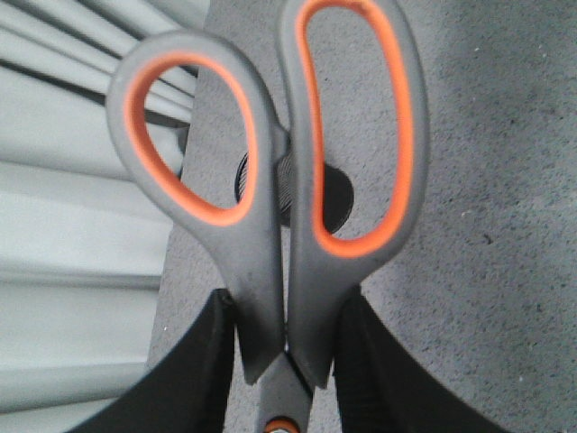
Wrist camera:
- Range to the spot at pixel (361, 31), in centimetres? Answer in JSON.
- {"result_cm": 52.4}
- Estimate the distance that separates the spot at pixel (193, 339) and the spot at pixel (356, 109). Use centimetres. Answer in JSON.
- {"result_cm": 44.0}
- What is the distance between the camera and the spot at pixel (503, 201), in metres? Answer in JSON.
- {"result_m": 0.378}
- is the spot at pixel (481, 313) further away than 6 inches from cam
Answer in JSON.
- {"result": true}
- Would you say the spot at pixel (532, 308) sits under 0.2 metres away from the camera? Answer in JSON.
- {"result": false}
